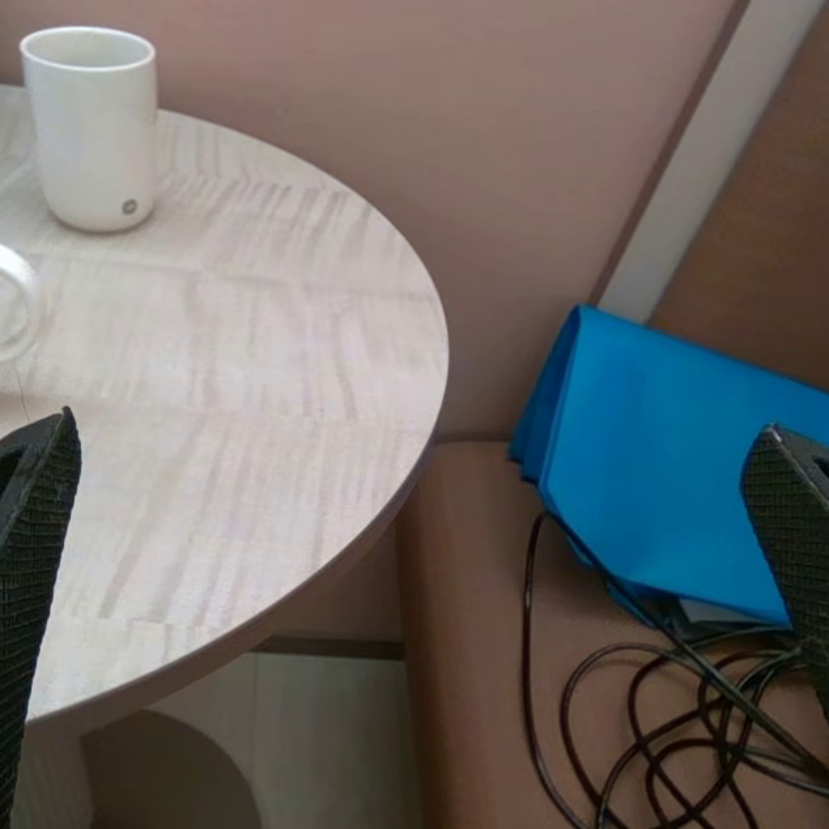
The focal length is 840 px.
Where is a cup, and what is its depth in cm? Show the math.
Position in the image: (90, 67)
Edges: (35, 132), (154, 126)
Size in pixels = sqrt((154 - 35)^2 + (132 - 126)^2) = 119 px
Physical size ≈ 6.7 cm
Depth = focal length * physical size / size in pixels = 840 * 6.7 / 119 = 47.3 cm
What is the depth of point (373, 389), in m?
0.429
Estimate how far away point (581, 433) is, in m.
0.694
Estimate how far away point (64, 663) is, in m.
0.295
